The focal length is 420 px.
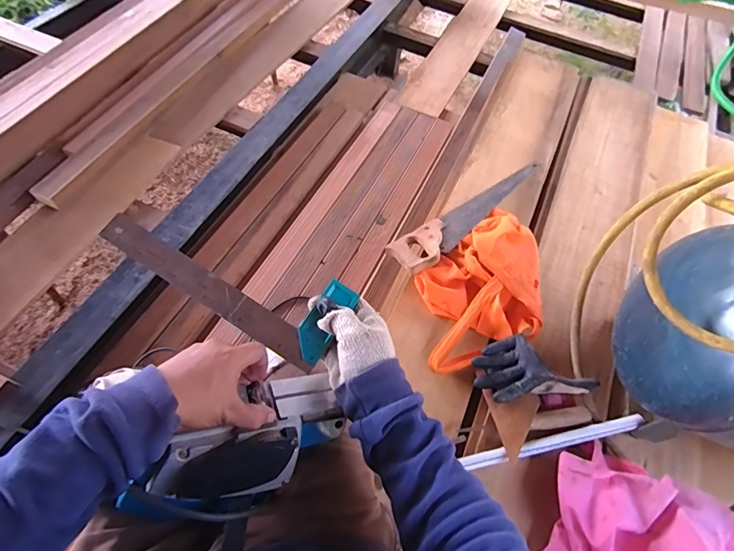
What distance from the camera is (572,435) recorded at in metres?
0.665

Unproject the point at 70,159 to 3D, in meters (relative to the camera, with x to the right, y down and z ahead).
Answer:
(-0.831, -0.325, 1.167)

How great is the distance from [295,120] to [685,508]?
1427 mm

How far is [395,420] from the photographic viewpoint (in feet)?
1.392

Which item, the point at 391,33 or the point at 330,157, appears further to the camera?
the point at 391,33

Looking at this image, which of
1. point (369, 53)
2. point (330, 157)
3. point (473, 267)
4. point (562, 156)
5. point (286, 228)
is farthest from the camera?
point (369, 53)

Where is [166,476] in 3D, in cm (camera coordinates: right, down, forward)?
(-19.7, 19.7, 40.9)

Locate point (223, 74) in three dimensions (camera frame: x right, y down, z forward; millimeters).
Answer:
(-501, -701, 1452)

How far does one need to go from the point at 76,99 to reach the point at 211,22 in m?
0.651

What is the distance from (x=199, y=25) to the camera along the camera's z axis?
5.277 ft

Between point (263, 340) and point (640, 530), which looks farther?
point (640, 530)

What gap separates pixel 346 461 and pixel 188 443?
0.192 m

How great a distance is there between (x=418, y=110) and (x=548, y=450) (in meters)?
1.324

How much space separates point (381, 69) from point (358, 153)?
1473 millimetres

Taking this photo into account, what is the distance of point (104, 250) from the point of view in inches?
85.57

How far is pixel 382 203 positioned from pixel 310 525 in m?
0.991

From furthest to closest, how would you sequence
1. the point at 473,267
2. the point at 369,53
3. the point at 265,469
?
the point at 369,53
the point at 473,267
the point at 265,469

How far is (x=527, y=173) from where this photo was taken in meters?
1.010

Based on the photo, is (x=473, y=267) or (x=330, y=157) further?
(x=330, y=157)

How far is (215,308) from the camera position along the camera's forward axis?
48.1cm

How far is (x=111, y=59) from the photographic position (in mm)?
1307

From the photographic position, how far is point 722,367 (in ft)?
1.653

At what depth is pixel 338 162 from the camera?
1394mm
